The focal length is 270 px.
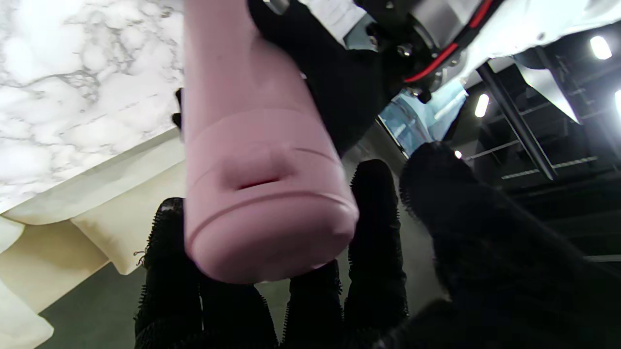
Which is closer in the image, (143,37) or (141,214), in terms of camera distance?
(143,37)

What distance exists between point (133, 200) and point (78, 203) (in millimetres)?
94

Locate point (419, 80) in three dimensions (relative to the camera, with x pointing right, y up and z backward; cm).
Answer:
(8.5, 7.1, -19.3)

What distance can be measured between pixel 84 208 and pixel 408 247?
1061 millimetres

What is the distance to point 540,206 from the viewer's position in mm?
2822

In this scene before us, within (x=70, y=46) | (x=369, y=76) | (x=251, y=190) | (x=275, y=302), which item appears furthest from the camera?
(x=275, y=302)

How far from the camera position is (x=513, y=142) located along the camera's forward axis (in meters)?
3.772

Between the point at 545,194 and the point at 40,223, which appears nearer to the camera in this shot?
the point at 40,223

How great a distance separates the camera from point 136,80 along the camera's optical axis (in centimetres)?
29.5

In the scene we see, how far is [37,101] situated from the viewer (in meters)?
0.223

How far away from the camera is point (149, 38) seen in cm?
25.2

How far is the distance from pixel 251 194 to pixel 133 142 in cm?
44.9

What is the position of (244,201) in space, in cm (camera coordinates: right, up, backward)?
(-1.8, -0.7, -7.8)

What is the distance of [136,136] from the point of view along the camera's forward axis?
42.5 cm

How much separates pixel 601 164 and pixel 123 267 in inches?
153.13

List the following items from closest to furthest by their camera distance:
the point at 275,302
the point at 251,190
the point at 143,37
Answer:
the point at 251,190 < the point at 143,37 < the point at 275,302

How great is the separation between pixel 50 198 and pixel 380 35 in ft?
1.946

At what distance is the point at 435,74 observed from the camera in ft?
0.615

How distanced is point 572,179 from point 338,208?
151.80 inches

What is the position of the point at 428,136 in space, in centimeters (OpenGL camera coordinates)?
(111.7, 37.3, -238.0)

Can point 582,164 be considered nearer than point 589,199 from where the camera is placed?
No

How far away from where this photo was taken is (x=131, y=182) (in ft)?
1.866

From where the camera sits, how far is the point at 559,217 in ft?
8.446
